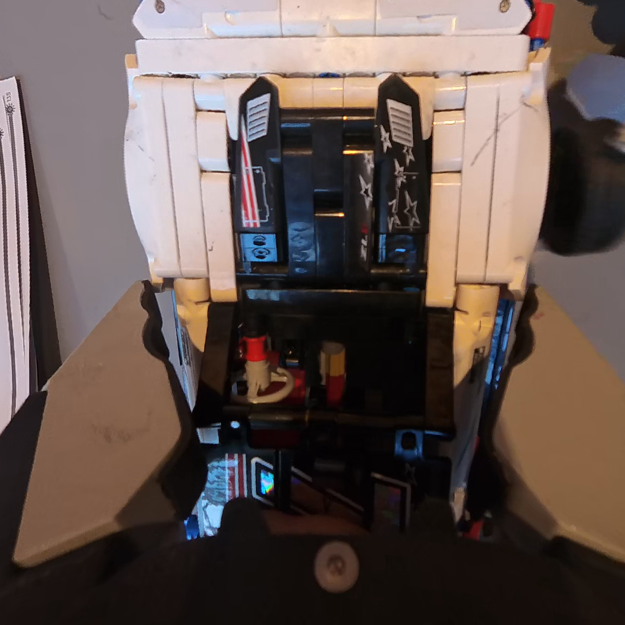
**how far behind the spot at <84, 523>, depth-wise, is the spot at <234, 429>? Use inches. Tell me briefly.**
2 inches behind.

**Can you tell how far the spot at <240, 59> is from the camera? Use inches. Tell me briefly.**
Roughly 4 inches from the viewpoint.

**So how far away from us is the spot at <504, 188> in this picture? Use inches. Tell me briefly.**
The depth is 4 inches.

